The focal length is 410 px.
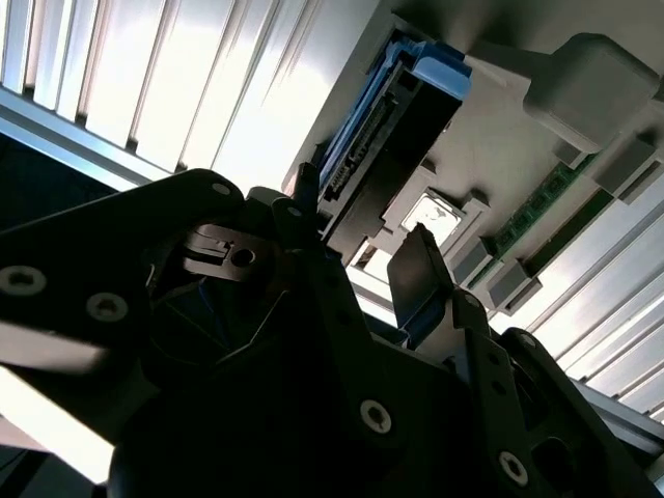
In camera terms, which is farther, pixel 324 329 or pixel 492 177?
pixel 492 177

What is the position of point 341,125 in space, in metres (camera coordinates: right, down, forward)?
(0.007, -0.079, 0.266)

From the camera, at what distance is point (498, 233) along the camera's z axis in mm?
305

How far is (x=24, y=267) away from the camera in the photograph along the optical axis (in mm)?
64

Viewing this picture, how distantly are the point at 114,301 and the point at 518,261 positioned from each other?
1.003 feet

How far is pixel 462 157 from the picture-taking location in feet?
0.919

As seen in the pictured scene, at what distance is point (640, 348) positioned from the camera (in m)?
0.355

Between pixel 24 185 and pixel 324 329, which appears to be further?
pixel 24 185

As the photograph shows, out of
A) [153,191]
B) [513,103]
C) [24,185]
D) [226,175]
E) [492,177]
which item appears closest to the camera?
[153,191]

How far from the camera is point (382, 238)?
316mm

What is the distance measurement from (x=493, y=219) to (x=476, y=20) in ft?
0.437

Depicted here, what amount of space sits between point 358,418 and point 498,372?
0.139ft

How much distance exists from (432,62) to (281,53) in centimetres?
18.2

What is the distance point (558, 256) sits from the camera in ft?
1.046

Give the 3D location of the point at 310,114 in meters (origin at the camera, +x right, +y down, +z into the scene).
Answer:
(-0.014, -0.091, 0.283)

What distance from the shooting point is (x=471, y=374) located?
0.086 meters

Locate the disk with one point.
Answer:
(389, 114)

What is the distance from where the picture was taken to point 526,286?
0.305 meters
